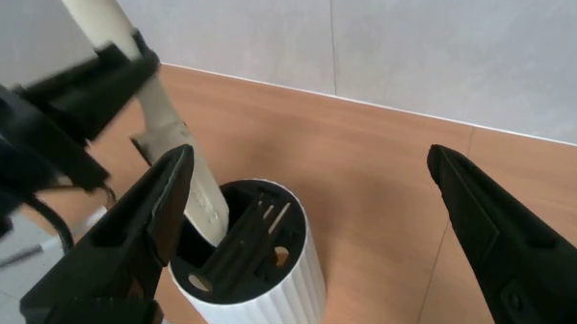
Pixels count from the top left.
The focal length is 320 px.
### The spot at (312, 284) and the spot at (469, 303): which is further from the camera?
spot at (469, 303)

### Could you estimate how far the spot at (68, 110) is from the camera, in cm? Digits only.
19

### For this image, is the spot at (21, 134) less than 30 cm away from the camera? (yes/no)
Yes.

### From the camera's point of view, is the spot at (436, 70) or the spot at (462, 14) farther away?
spot at (436, 70)

